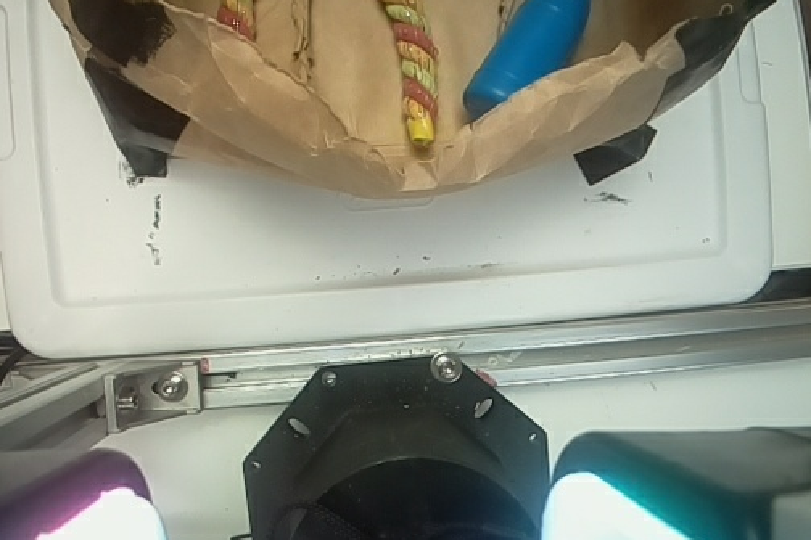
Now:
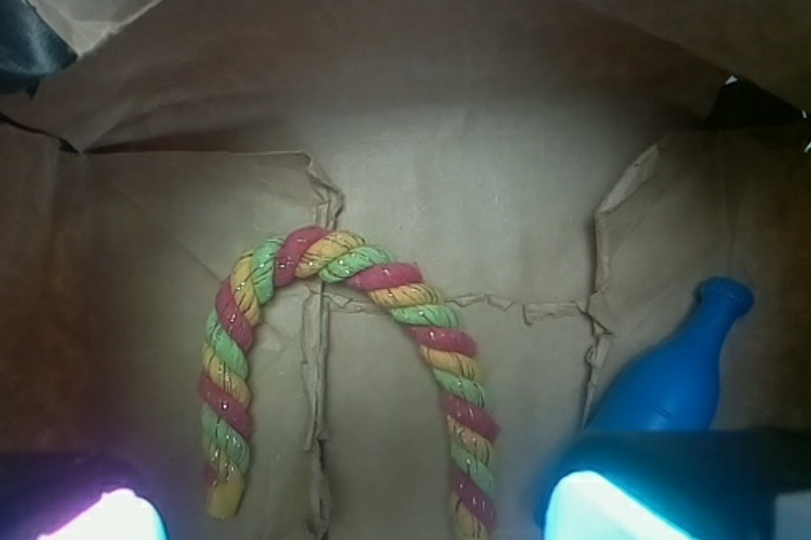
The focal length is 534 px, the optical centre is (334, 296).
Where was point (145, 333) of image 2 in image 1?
out of view
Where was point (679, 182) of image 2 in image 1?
out of view
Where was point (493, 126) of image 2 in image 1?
out of view
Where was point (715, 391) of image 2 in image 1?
[586, 11]
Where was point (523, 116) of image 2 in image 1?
out of view
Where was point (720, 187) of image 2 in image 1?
out of view
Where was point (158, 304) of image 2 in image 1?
out of view
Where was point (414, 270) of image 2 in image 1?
out of view
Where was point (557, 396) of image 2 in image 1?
[477, 34]
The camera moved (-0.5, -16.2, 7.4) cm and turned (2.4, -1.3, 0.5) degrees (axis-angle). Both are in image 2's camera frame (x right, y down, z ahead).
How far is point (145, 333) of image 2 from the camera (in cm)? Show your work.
Match in image 1: out of view, so can't triangulate
Depth by eye ≈ 20.3 cm
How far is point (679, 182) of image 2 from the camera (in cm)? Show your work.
Match in image 1: out of view, so can't triangulate
Depth by eye ≈ 18.3 cm
